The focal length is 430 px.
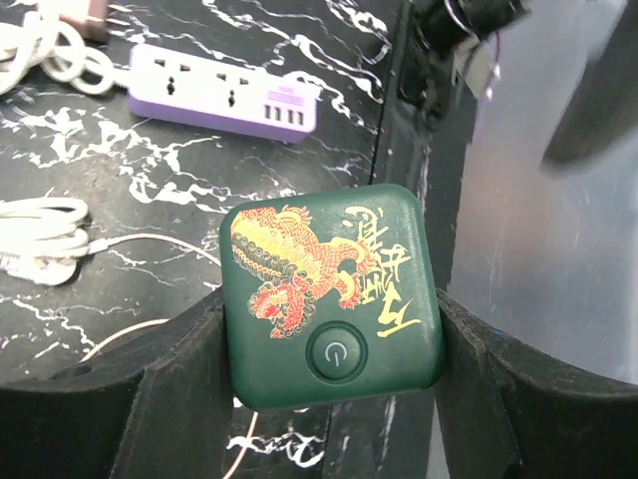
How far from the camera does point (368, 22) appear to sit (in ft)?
1.589

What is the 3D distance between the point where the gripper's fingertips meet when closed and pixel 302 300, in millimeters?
39

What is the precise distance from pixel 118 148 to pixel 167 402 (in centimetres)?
33.0

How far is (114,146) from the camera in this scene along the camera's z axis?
0.362 metres

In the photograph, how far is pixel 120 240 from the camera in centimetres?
35.2

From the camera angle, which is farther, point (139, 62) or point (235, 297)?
point (139, 62)

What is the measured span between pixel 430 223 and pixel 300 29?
24.7 centimetres

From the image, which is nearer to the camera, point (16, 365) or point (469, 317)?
point (469, 317)

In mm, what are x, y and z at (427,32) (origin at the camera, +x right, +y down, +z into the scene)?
(124, -236, 486)

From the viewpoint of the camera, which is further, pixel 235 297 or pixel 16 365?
pixel 16 365

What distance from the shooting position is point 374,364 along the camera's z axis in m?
0.107

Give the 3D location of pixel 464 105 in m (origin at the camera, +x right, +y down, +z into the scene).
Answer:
(0.181, -0.167, 0.526)

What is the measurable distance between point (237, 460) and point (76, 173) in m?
0.269

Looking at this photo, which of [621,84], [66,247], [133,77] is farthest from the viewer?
[133,77]

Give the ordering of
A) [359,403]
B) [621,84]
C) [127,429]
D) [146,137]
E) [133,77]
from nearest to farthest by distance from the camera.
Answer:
1. [127,429]
2. [621,84]
3. [133,77]
4. [146,137]
5. [359,403]

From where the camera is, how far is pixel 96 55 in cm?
34.3

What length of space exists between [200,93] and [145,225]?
11.9cm

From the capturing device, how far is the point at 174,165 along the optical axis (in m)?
0.379

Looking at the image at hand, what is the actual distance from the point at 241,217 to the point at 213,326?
0.098 feet

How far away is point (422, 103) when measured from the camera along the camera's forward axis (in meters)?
0.491

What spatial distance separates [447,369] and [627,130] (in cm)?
7.4

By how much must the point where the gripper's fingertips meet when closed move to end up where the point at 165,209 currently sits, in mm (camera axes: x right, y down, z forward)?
(-135, -45, 222)

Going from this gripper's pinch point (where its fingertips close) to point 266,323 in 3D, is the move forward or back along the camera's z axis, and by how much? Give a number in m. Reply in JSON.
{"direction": "back", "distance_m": 0.038}

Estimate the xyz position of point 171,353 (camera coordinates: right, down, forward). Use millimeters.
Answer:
(-29, 23, 87)

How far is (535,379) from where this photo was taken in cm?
6.9

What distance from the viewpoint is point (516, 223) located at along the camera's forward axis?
538 mm

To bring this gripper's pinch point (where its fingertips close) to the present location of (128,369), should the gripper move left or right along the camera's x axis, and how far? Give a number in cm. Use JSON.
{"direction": "left", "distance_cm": 4.0}
